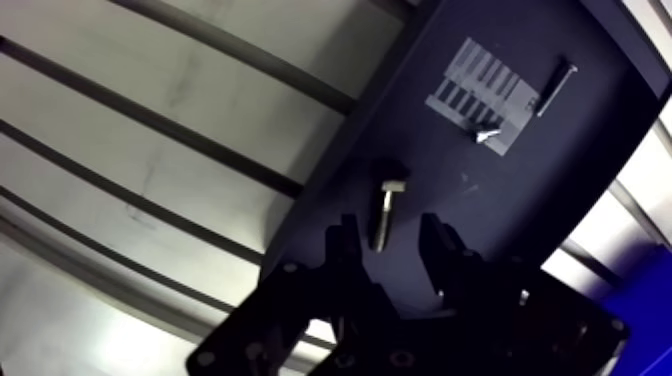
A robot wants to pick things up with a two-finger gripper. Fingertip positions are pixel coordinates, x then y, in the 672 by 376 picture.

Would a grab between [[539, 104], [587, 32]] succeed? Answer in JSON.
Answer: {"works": false, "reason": "slips"}

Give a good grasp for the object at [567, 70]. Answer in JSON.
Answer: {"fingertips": [[537, 67], [570, 102]]}

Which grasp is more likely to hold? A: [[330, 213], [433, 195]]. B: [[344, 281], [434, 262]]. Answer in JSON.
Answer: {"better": "A", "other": "misses"}

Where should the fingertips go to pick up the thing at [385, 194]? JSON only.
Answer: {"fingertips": [[348, 202], [413, 210]]}

